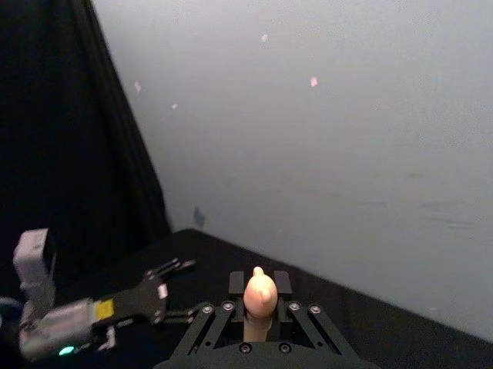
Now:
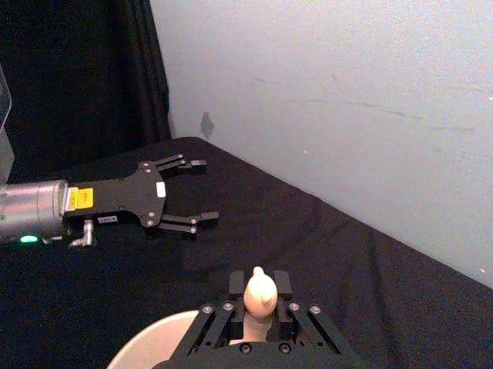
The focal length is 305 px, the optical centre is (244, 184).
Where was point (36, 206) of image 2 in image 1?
[72, 322]
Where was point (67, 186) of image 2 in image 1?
[92, 301]
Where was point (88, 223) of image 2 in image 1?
[110, 329]
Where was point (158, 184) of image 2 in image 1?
[160, 287]
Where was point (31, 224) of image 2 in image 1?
[68, 338]
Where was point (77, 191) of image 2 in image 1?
[100, 304]
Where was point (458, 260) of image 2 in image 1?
[413, 305]
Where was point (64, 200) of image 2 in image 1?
[91, 313]
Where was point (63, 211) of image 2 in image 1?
[91, 323]
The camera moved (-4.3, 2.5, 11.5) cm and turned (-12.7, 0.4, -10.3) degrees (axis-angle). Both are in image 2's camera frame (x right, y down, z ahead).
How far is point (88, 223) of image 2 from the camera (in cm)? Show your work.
In image 1: (110, 329)
Lens distortion: small
With the camera's turn undone = (110, 329) rotated by (12.7, -0.4, 10.3) degrees = (100, 230)
Parallax in x = 100 - 88 = 12 px
Pixels from centre = 100 - 244 = -144 px
Depth = (focal length · move right - pixels from centre · move ahead) / parallax = (305 · (-4.3) - (-144) · 11.5) / 12 = (-1311.5 - (-1656)) / 12 = 344.5 / 12 = 28.7 cm
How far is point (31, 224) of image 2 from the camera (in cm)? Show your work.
In image 1: (68, 338)
Lens distortion: small
With the camera's turn undone = (68, 338) rotated by (12.7, -0.4, 10.3) degrees = (60, 231)
Parallax in x = 60 - 31 = 29 px
Pixels from centre = 60 - 244 = -184 px
Depth = (focal length · move right - pixels from centre · move ahead) / parallax = (305 · (-4.3) - (-184) · 11.5) / 29 = (-1311.5 - (-2116)) / 29 = 804.5 / 29 = 27.7 cm
